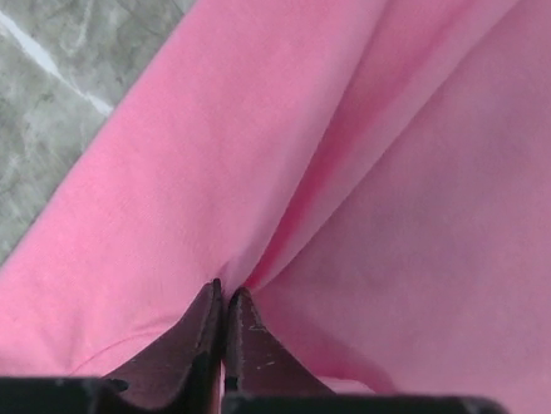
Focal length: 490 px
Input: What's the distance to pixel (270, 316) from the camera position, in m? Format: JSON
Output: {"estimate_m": 0.166}
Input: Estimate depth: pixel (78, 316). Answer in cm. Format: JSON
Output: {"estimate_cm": 17.1}
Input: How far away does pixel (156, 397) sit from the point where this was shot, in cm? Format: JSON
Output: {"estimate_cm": 6.7}
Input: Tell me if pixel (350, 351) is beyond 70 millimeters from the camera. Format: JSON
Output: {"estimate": true}
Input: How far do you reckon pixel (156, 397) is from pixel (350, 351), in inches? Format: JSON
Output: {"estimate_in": 4.4}
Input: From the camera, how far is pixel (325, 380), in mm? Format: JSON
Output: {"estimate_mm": 166}
